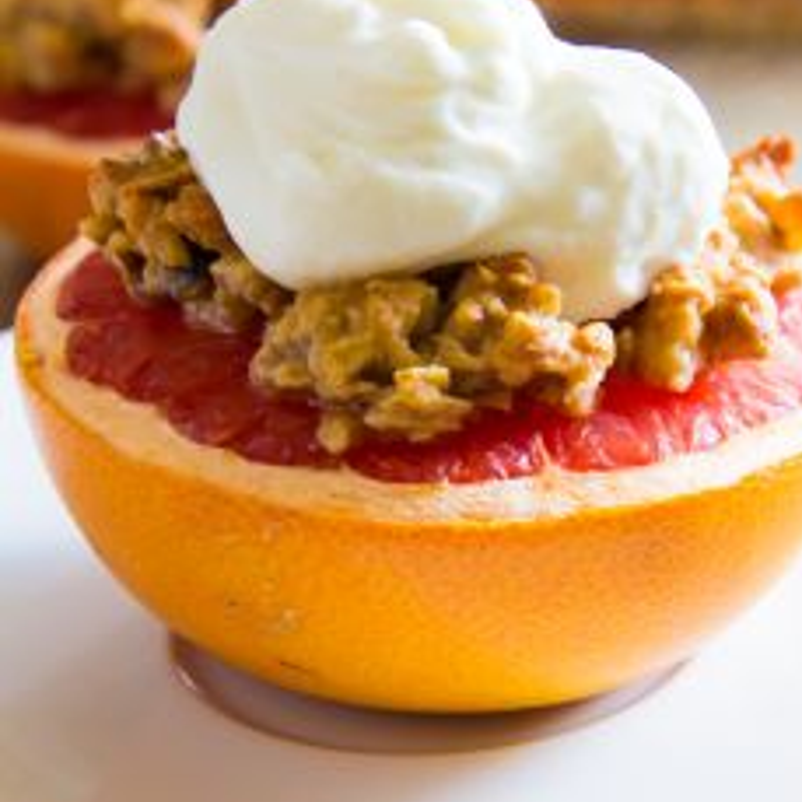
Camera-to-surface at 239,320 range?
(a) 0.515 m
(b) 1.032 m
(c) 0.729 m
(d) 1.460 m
a
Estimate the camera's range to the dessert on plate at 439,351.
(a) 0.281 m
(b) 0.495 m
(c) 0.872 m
b
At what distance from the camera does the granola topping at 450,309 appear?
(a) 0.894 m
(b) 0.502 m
b
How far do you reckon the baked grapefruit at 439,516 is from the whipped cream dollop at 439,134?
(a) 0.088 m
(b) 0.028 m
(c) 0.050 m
c
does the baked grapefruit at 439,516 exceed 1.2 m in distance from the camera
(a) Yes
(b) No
b
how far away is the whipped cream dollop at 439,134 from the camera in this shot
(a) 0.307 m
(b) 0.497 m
b
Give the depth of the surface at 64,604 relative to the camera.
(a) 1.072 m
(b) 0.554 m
b
